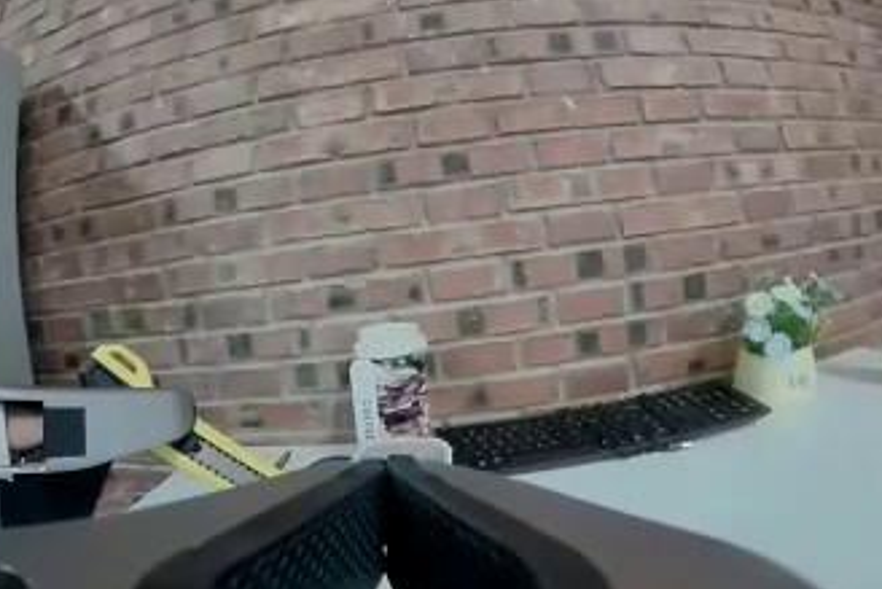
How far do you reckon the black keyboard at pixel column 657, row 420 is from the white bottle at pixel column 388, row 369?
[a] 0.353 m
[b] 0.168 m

[a]

